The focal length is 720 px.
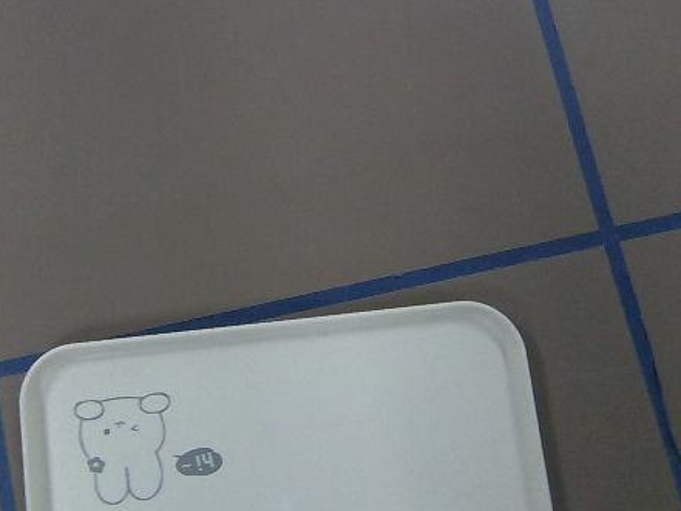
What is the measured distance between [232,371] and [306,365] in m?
0.046

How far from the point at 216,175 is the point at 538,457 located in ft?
0.860

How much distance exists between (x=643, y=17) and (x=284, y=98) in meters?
0.239

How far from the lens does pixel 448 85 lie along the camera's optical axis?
468mm

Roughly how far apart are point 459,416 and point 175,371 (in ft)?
0.577

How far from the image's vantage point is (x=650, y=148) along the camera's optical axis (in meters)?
0.466

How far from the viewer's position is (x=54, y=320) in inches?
17.65

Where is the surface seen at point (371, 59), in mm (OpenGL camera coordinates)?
(20, 129, -469)

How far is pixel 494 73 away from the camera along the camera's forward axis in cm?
46.9

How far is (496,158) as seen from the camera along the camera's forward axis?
464 mm

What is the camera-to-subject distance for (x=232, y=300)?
0.452 metres

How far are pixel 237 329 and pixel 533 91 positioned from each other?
0.243 m

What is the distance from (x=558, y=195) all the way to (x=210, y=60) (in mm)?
241

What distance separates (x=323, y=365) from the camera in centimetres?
44.7

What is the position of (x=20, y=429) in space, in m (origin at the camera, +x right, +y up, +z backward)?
(-0.196, -0.107, -0.434)

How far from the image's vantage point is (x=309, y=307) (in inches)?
17.81

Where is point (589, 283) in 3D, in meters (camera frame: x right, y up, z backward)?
(0.153, -0.017, -0.457)

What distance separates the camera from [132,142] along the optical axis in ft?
1.512
